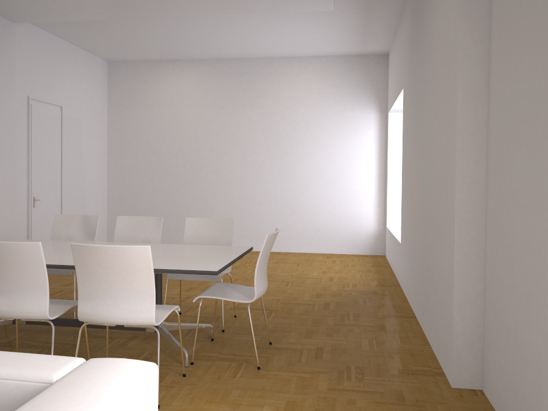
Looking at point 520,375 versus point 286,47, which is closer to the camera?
point 520,375

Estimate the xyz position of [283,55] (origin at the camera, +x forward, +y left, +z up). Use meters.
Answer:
(8.93, -0.17, 2.65)

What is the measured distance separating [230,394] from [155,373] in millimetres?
2024

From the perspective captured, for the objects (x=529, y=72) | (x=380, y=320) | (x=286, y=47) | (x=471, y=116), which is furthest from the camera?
(x=286, y=47)

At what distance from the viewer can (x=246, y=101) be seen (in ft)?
30.1

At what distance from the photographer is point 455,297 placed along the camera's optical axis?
127 inches

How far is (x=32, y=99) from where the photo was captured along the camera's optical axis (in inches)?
287

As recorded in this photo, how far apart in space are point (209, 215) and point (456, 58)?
6.71 metres

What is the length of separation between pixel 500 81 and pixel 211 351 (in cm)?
270

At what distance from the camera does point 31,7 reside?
5.96m

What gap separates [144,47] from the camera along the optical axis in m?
8.49

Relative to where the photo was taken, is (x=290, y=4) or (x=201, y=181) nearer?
(x=290, y=4)

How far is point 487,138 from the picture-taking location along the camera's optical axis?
3143mm

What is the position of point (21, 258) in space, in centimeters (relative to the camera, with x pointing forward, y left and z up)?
(294, 146, -31)

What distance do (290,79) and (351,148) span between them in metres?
1.65

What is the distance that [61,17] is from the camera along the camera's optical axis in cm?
634

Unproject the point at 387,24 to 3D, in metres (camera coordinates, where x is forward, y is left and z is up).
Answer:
(7.11, -1.60, 2.54)

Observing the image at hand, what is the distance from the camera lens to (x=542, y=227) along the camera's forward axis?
2260 mm

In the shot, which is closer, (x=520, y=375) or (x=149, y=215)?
(x=520, y=375)

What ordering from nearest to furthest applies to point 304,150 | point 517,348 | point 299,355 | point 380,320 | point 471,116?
point 517,348
point 471,116
point 299,355
point 380,320
point 304,150

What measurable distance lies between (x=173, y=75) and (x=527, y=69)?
306 inches

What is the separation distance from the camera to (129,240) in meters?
4.94

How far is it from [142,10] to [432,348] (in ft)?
16.1
